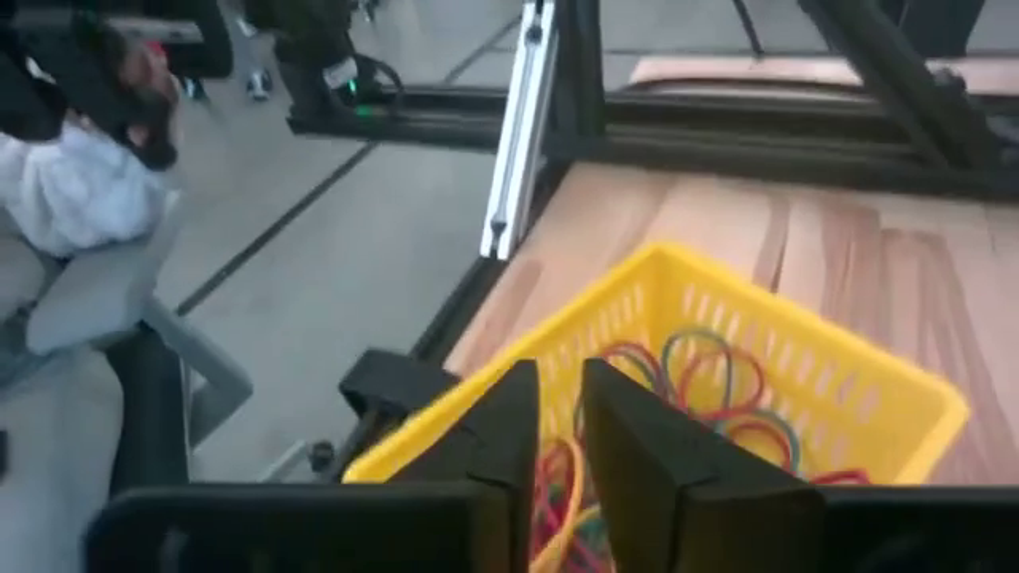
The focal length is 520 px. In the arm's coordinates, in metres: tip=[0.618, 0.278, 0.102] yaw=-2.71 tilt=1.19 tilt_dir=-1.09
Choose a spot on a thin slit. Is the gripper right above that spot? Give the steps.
Thin slit: at (553, 430)
Spot straight below the gripper: (582, 556)
Offset right in the picture ≈ -0.007 m
Offset up in the picture ≈ 0.044 m
Picture right, in the arm's axes = (cos(yaw), sin(yaw)) = (cos(-2.71), sin(-2.71)) = (-0.908, -0.418)
Picture up, in the arm's axes = (-sin(yaw), cos(yaw)) = (0.418, -0.908)
Move = offset right × picture right + offset up × picture up = -0.007 × (-0.908, -0.418) + 0.044 × (0.418, -0.908) = (0.025, -0.037) m
New position = tip + move = (0.618, 0.278) + (0.025, -0.037) = (0.643, 0.241) m
Length of the move = √(0.025² + (-0.037)²) = 0.045 m
Lined up (within 0.02 m)? 0.045 ≥ 0.02, so no
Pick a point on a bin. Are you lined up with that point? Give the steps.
Bin: at (828, 358)
Spot straight below the gripper: (582, 556)
Offset right in the picture ≈ 0.085 m
Offset up in the picture ≈ 0.040 m
Picture right, in the arm's axes = (cos(yaw), sin(yaw)) = (cos(-2.71), sin(-2.71)) = (-0.908, -0.418)
Picture up, in the arm's axes = (-sin(yaw), cos(yaw)) = (0.418, -0.908)
Move = offset right × picture right + offset up × picture up = 0.085 × (-0.908, -0.418) + 0.040 × (0.418, -0.908) = (-0.060, -0.072) m
New position = tip + move = (0.618, 0.278) + (-0.060, -0.072) = (0.558, 0.206) m
Length of the move = √((-0.060)² + (-0.072)²) = 0.094 m
Lined up (within 0.02 m)? 0.094 ≥ 0.02, so no
